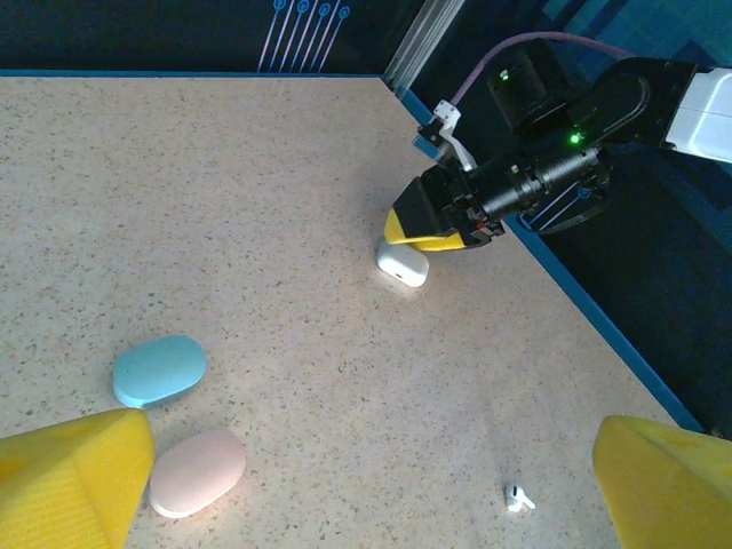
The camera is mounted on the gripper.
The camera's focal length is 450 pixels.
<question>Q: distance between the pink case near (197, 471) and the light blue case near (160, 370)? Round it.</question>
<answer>Close to 7 cm.</answer>
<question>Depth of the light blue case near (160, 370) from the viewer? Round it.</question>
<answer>Around 29 cm.</answer>
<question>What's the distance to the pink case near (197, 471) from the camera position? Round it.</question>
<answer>27 cm, roughly.</answer>
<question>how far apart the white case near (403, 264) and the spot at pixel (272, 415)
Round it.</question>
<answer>About 21 cm.</answer>
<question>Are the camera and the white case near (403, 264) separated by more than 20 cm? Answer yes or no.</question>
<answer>yes</answer>
